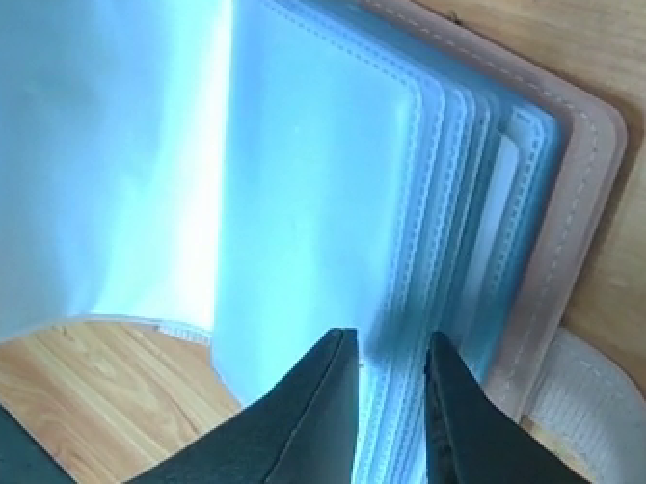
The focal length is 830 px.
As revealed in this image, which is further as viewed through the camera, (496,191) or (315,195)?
(315,195)

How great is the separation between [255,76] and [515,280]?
0.06 m

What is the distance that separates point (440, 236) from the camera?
0.14 metres

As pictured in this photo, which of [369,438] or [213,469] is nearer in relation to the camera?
[213,469]

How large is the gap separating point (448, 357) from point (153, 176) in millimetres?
86

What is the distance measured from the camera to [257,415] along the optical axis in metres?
0.10

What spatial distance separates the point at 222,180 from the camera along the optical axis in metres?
0.18

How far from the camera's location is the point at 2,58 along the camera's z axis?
0.16 meters

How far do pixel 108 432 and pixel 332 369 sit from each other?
217 mm

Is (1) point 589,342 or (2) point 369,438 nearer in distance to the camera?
(1) point 589,342

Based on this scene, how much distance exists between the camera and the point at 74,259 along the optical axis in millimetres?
189

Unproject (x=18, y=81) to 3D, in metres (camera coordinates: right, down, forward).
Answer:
(-0.058, -0.031, 0.167)

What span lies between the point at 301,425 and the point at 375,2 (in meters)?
0.09

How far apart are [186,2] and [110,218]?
5.0 cm

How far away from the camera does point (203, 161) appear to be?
181mm

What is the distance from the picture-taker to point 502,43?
5.30 inches

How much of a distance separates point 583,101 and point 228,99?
0.238ft

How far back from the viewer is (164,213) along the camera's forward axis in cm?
18.7

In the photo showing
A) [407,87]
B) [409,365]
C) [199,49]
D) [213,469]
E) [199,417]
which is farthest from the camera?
[199,417]

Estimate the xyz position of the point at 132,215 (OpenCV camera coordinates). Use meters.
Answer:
(-0.041, -0.006, 0.186)

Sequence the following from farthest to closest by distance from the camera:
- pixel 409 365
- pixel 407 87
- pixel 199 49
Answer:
pixel 199 49 > pixel 409 365 > pixel 407 87

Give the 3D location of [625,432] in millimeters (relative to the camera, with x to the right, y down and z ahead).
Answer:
(52, 33, 137)

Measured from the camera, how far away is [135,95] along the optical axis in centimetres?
17.3
